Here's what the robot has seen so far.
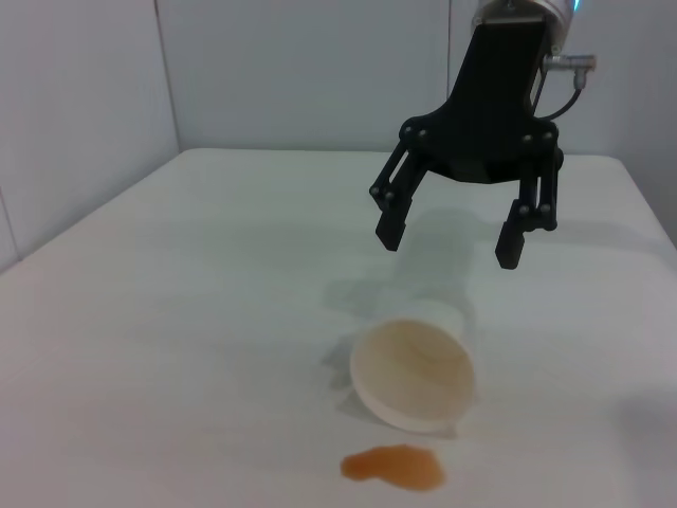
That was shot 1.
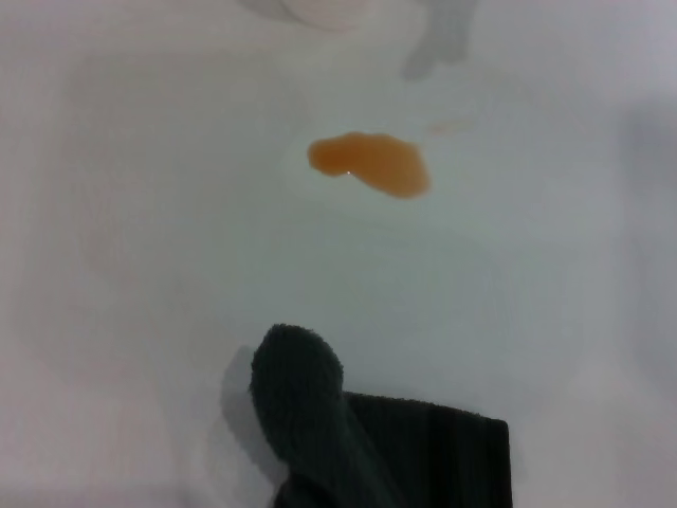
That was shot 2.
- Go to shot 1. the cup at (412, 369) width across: 7.6 cm
